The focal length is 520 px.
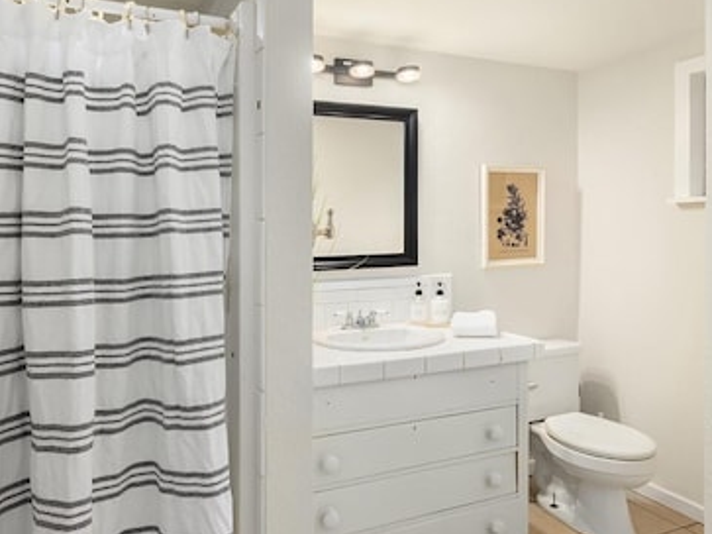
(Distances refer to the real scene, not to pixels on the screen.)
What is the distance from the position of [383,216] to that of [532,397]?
1200 mm

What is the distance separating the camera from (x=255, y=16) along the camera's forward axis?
51.2 inches

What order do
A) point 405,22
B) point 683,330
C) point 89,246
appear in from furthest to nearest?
point 683,330
point 405,22
point 89,246

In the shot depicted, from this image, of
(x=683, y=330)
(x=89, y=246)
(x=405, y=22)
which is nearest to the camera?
(x=89, y=246)

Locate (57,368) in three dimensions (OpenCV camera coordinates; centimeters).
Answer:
(-66, 22, 110)

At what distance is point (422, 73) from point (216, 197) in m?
1.80

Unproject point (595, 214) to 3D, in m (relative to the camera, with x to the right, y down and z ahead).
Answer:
(1.35, -0.31, 3.17)

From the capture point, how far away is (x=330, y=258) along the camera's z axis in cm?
246

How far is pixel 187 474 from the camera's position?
1.24 m

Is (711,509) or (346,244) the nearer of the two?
(711,509)

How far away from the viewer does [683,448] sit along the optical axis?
283 centimetres

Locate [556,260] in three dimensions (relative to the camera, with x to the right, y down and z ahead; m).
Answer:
(1.14, -0.05, 3.20)

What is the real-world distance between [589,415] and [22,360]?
9.25 ft

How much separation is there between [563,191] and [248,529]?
2.61 meters

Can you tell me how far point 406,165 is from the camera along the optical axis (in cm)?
264

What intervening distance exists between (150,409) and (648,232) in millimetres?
2648

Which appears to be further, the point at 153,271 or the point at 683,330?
the point at 683,330

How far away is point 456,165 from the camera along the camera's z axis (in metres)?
2.81

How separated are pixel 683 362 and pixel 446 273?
1.19m

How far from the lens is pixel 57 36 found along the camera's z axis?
110cm

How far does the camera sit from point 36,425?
1.10 m

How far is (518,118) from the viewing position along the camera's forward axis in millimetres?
3007

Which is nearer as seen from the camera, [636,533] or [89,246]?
[89,246]
